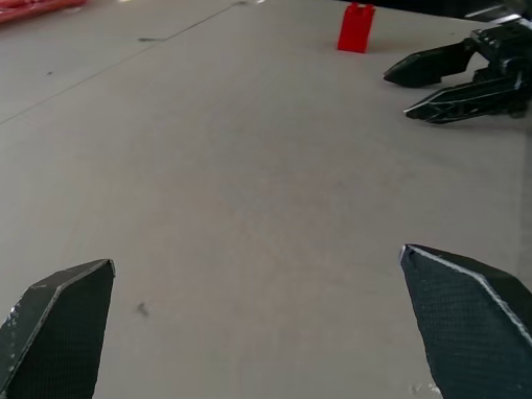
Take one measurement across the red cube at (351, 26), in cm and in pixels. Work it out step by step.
Actual size ≈ 3.1 cm
Endpoints: (340, 24), (370, 30)
Size in the image = √((370 - 340)² + (30 - 24)²) = 31 px
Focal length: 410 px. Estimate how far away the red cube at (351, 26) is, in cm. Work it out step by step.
Depth = focal length · actual size / size in the image = 410 · 3.1 / 31 = 41.0 cm
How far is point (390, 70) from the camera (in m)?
0.365
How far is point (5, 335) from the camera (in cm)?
6.4
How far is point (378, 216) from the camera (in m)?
0.233
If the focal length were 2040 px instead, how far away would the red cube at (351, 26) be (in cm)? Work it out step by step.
Depth = focal length · actual size / size in the image = 2040 · 3.1 / 31 = 204.0 cm
